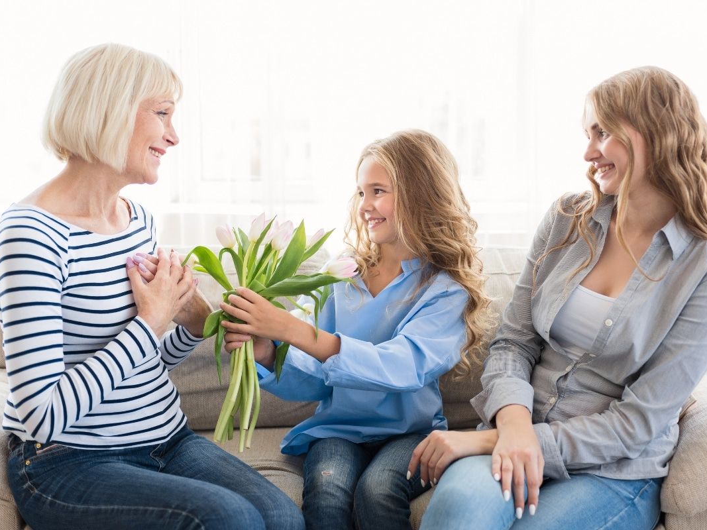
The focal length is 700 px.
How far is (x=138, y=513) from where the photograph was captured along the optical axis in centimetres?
130

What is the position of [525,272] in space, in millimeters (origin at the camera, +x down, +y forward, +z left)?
(19, 1761, -431)

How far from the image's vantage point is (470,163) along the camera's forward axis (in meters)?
2.71

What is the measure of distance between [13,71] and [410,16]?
1.50 m

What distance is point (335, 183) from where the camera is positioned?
269 cm

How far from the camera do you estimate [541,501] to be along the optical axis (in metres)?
1.42

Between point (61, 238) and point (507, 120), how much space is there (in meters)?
1.85

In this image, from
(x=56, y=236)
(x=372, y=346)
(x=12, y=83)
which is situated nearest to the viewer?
(x=56, y=236)

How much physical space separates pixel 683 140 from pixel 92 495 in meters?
1.40

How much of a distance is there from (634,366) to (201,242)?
1.68 metres

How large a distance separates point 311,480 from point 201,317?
45cm

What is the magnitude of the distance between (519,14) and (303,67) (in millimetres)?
847

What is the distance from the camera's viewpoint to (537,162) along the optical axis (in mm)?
2688

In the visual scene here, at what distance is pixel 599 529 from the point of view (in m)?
1.40

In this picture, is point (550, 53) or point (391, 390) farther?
point (550, 53)

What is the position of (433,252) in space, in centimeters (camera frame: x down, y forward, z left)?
(-3, 184, -21)

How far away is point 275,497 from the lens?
4.79 ft

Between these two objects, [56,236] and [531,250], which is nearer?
[56,236]

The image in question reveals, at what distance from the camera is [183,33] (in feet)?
8.46

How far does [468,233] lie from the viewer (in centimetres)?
190

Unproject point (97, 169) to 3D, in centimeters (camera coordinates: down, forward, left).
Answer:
(-20, 148, 54)

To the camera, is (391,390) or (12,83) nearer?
(391,390)

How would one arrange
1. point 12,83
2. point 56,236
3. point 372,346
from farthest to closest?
point 12,83 > point 372,346 > point 56,236
